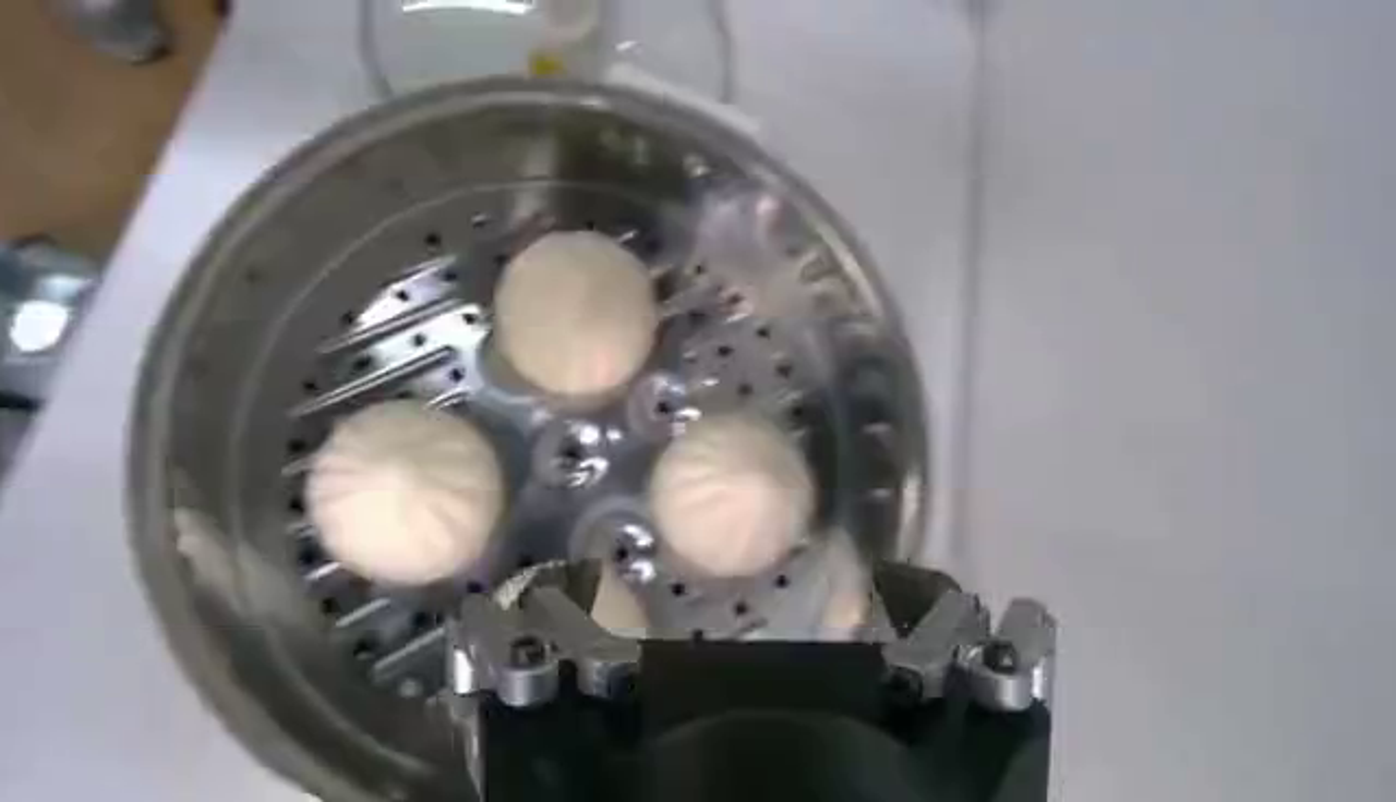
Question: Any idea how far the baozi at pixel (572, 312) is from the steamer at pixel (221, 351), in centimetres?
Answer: I'd say 13.8 cm.

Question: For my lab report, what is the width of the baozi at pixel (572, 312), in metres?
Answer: 0.076 m wide.

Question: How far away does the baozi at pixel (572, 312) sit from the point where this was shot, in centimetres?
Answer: Depth: 32.5 cm.

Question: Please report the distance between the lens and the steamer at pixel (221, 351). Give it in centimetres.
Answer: It's roughly 27.9 cm from the lens.

